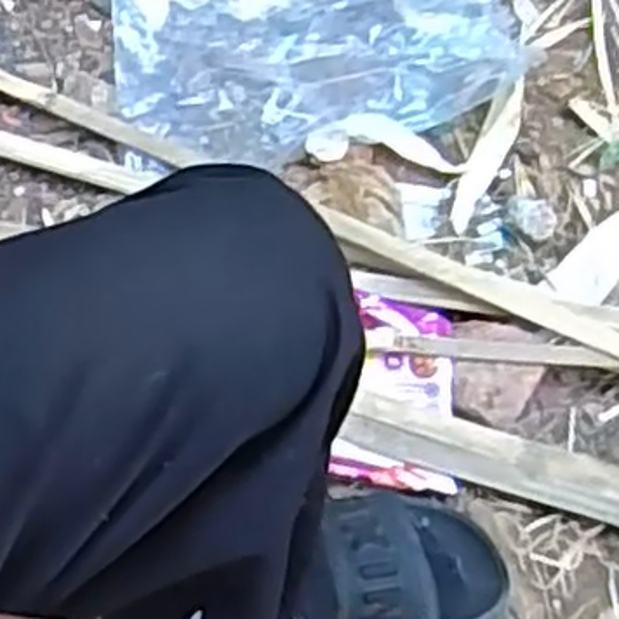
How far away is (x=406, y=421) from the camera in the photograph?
85.5cm

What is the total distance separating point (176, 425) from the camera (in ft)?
1.200

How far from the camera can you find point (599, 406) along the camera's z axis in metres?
0.889

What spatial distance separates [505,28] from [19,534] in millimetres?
766

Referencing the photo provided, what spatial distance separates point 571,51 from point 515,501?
1.377 ft

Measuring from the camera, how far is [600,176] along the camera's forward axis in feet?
3.155

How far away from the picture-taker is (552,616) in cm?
82.0

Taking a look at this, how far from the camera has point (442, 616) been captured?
2.544ft

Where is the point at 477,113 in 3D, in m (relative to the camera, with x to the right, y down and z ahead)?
(0.144, -0.170, 0.958)

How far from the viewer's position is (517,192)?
37.40 inches

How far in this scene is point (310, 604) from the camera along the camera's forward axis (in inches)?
28.17

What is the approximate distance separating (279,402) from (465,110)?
1.975 ft

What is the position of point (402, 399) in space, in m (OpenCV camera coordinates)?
(0.069, 0.067, 0.858)

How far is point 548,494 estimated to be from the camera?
0.830 m

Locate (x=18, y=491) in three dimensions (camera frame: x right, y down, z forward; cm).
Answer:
(-9.5, 5.9, 35.6)
